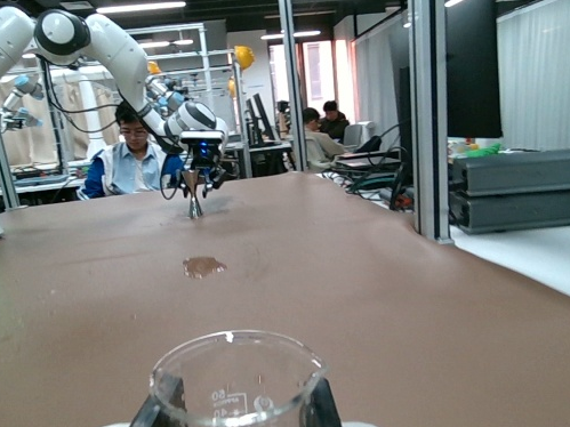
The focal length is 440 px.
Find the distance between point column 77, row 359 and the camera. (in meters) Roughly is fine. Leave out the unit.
0.44
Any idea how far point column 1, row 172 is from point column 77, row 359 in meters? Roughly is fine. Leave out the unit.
1.51
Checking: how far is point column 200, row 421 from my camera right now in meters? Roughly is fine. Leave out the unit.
0.12
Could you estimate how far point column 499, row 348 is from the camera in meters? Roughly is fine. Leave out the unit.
0.39
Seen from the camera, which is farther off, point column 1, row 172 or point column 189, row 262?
point column 1, row 172
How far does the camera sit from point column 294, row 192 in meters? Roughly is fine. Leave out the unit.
1.35
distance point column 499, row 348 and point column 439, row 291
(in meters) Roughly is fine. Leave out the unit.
0.13
